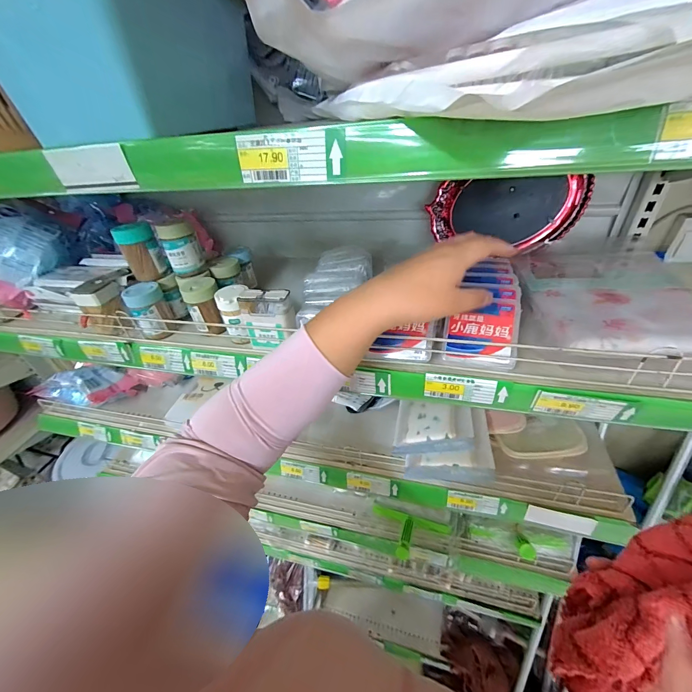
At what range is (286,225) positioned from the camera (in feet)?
2.692

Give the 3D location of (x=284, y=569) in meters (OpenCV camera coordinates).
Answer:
(-0.211, 0.769, 1.103)

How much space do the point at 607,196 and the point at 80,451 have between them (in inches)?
69.32

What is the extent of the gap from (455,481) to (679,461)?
21.80 inches

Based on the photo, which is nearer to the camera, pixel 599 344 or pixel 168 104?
pixel 168 104

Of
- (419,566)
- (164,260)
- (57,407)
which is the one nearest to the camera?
(164,260)

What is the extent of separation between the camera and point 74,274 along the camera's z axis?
61.9 centimetres

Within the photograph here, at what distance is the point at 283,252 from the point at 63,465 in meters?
1.225

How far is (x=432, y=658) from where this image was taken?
105.8cm

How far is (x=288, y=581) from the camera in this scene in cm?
110.2

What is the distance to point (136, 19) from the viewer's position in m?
0.272

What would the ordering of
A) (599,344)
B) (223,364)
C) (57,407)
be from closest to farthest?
(599,344)
(223,364)
(57,407)

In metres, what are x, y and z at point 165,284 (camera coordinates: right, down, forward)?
(-0.288, -0.099, 0.511)

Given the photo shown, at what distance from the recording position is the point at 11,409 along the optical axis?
48.52 inches

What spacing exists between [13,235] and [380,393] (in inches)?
29.83

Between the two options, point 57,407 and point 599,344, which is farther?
point 57,407

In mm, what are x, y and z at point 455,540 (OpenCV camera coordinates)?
(213, 379, 623)

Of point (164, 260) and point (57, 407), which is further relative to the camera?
point (57, 407)

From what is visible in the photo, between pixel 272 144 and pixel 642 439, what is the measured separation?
1.123m

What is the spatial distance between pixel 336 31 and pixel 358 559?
106.0 centimetres

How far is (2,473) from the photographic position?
123.0 centimetres

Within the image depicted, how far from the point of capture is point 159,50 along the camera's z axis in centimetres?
29.9

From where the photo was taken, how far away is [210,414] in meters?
0.336
